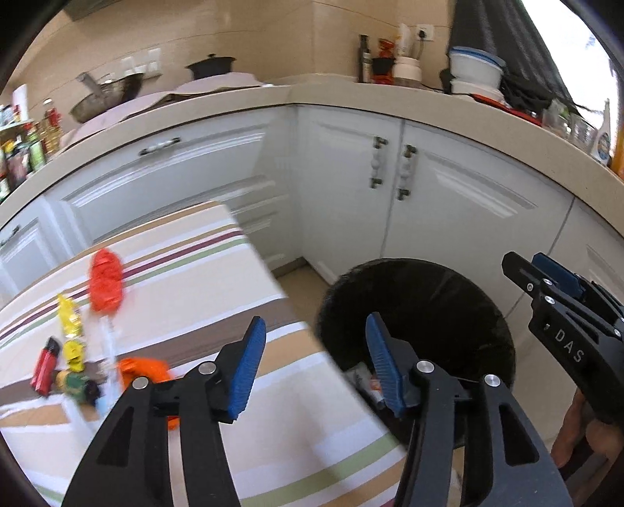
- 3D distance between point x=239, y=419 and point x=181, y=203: 65.0 cm
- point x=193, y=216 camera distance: 31.9 cm
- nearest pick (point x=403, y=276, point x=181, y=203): Point x=403, y=276
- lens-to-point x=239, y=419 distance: 12.4 cm
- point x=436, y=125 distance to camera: 31.0 cm
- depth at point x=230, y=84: 53.0 cm
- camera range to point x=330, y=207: 70.6 cm
